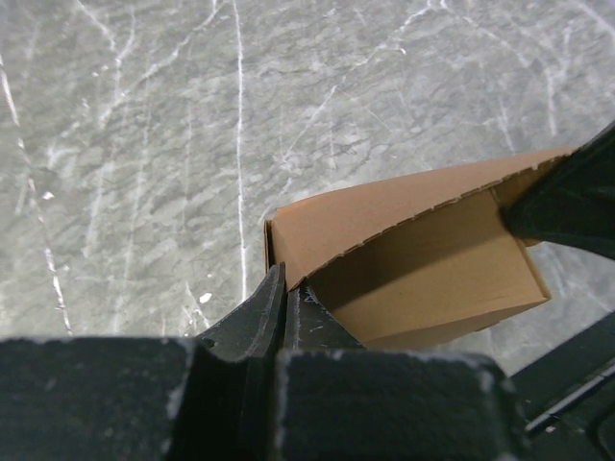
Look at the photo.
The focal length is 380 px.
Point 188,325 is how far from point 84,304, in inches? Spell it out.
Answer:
Three inches
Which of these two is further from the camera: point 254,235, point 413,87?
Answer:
Point 413,87
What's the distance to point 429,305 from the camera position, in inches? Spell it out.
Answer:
Six inches
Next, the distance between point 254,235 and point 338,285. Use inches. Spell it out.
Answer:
Five inches
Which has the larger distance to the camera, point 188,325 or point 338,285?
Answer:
Point 188,325
